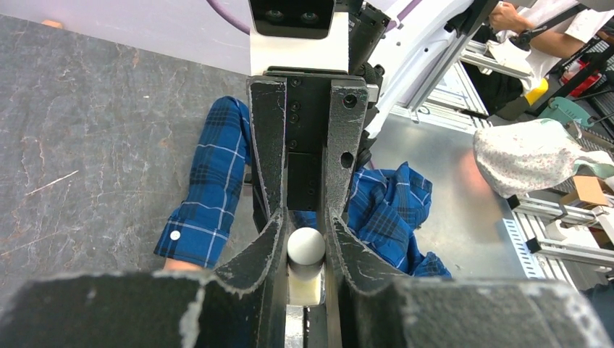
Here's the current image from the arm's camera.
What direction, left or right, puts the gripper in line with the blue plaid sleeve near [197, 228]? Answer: Left.
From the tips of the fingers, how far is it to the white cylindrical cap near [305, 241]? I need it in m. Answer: 0.027m.
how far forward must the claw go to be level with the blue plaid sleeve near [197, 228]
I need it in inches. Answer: 5.4in.
